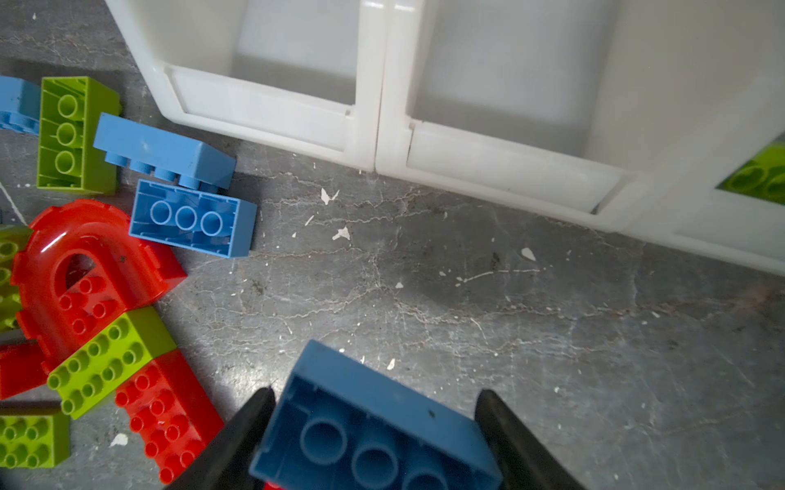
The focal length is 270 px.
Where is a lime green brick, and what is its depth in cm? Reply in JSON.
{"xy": [137, 339], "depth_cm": 16.3}
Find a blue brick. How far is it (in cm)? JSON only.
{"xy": [194, 220], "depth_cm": 15.6}
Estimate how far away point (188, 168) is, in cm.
14.8
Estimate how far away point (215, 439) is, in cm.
6.1
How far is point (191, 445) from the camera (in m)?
0.159
